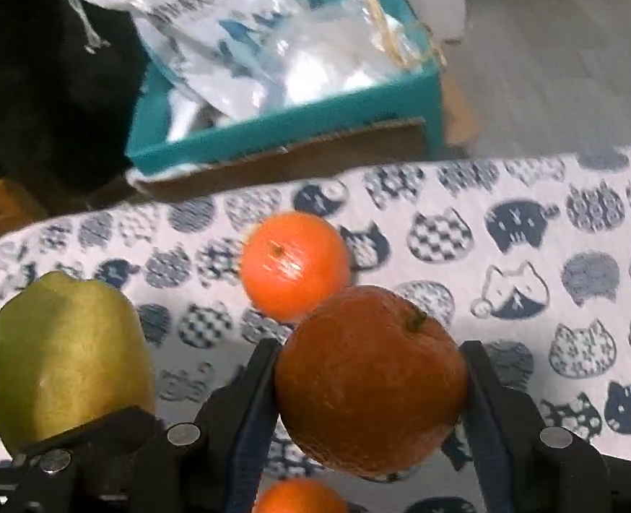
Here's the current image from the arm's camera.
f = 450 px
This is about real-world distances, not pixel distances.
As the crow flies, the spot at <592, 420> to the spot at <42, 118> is 29.1 inches.
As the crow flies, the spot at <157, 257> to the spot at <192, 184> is 7.0 inches.
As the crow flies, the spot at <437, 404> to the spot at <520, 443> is 0.8 inches.
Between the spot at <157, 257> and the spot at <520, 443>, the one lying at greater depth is the spot at <157, 257>.
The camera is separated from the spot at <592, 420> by 8.0 inches.
